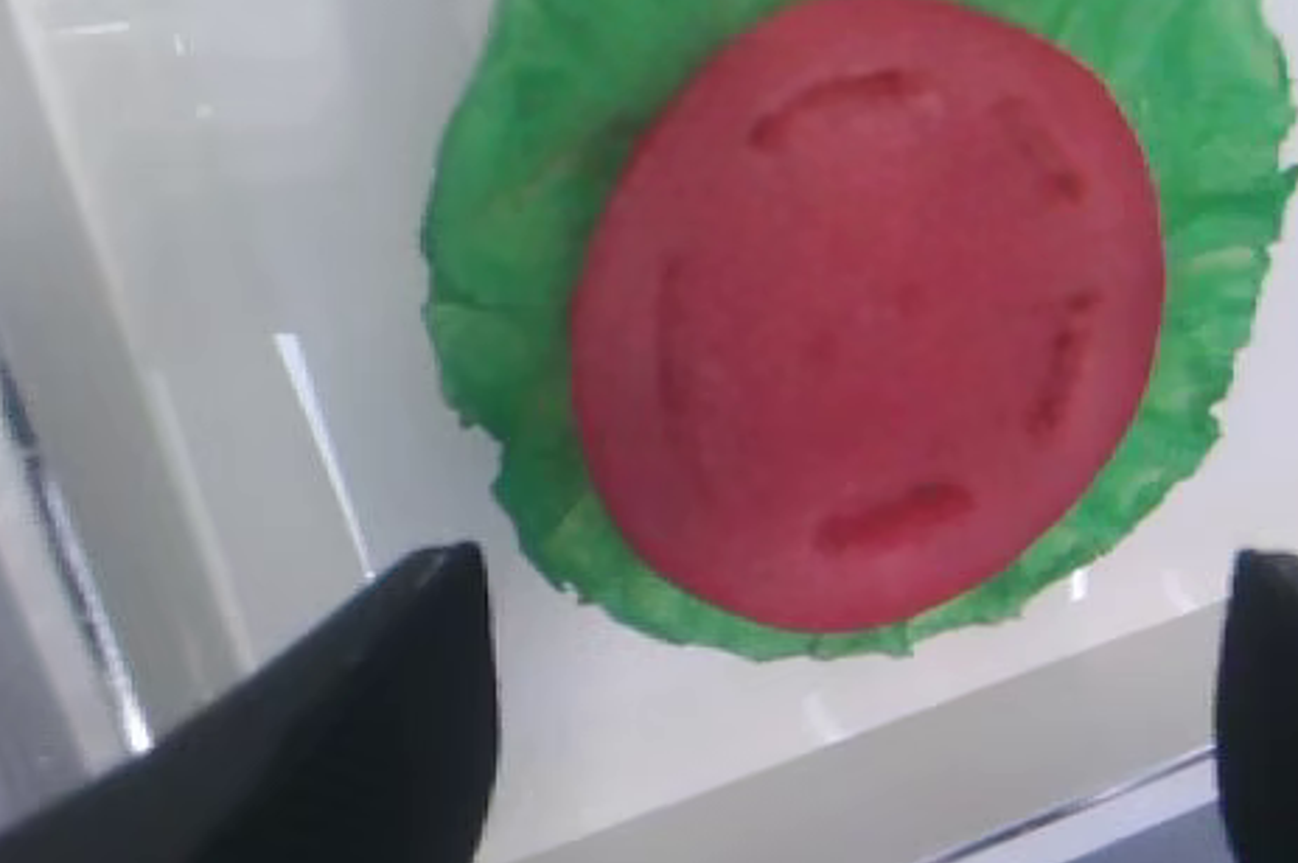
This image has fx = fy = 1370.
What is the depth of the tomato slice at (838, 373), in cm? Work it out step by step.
Physical size ≈ 8.3 cm
Edge pixels: (721, 607), (1012, 26)
Apparent size = √((1012 − 721)² + (607 − 26)²) = 650 px
Distance = focal length × physical size ÷ apparent size = 1370 × 8.3 ÷ 650 = 17.5 cm
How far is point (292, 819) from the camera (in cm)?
8.2
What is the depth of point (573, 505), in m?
0.17
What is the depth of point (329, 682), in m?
0.09
